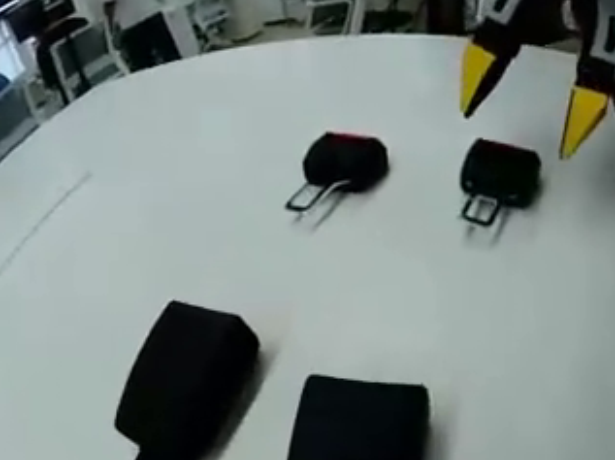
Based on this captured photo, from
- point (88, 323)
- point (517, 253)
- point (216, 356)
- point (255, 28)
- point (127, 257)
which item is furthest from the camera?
point (255, 28)

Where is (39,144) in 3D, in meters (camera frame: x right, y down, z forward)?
(-0.489, -0.185, 0.635)

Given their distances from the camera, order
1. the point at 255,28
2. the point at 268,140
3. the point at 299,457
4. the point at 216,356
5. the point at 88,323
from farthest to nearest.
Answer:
the point at 255,28 → the point at 268,140 → the point at 88,323 → the point at 216,356 → the point at 299,457

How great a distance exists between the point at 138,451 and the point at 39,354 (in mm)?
129

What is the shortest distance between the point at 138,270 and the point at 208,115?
0.805 feet

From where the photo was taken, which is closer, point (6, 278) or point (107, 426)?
point (107, 426)

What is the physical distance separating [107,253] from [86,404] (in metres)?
0.13

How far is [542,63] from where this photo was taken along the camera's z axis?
44.1 centimetres

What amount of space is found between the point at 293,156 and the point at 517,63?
331 mm

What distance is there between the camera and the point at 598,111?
184mm

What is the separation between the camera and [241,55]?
2.216 feet

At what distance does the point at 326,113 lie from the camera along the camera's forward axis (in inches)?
15.11

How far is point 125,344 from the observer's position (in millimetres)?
218

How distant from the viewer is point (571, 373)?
0.488 ft

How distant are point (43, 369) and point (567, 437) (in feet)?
0.98

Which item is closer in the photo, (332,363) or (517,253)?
(332,363)

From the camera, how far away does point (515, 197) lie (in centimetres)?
23.2

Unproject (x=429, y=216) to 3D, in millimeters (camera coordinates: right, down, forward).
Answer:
(74, -10, 244)

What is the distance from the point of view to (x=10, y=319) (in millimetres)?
270

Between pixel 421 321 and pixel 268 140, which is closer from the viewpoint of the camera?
pixel 421 321

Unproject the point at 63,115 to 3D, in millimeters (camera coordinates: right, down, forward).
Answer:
(-520, -273, 752)

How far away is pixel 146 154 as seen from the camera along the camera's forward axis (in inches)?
16.28

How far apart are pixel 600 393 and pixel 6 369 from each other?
365 mm
